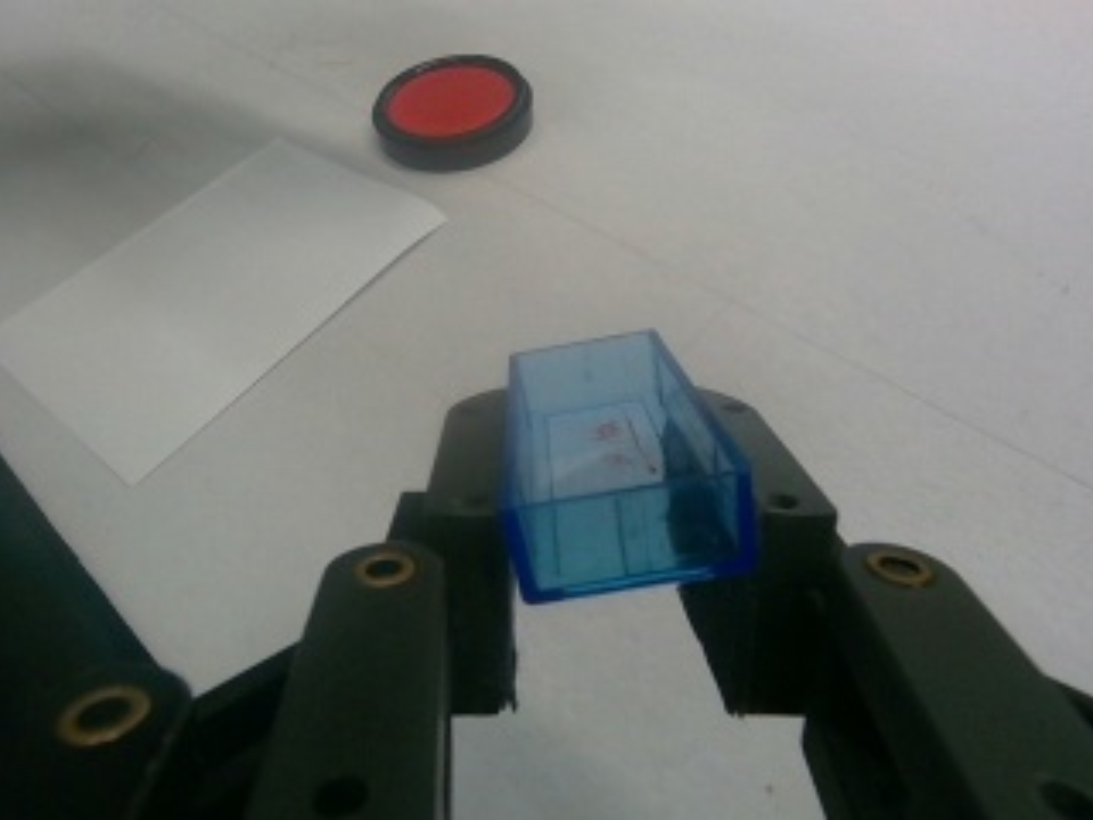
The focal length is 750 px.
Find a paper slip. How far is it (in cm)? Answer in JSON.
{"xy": [216, 298], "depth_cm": 27.4}
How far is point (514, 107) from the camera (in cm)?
30.9
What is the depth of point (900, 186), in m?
0.280
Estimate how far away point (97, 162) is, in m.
0.334
